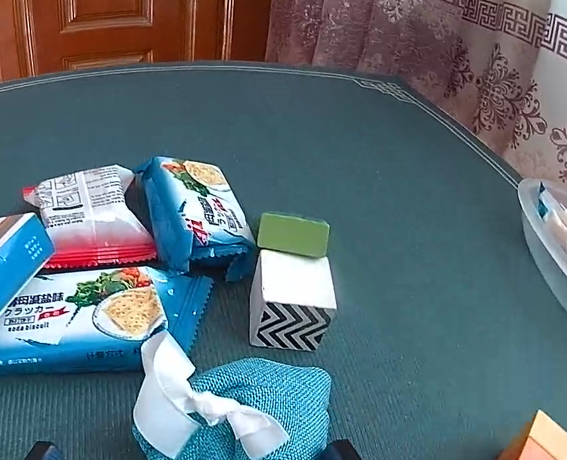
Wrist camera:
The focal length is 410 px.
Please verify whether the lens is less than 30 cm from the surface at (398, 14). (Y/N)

N

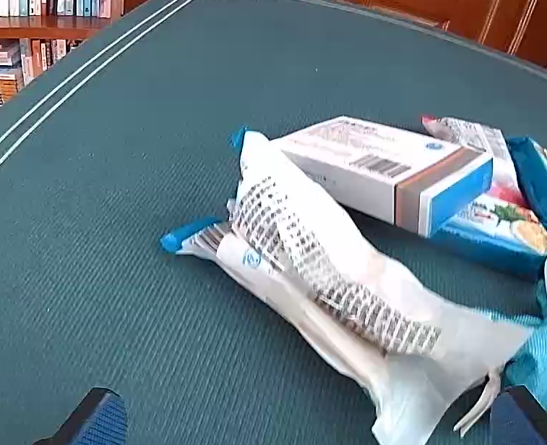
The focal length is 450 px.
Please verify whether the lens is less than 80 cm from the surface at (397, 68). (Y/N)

Y

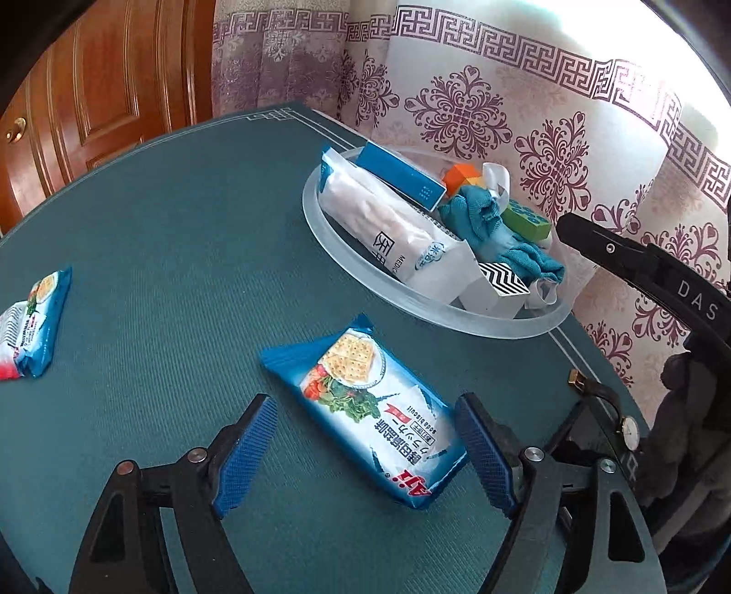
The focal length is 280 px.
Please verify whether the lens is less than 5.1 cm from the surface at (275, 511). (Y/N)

N

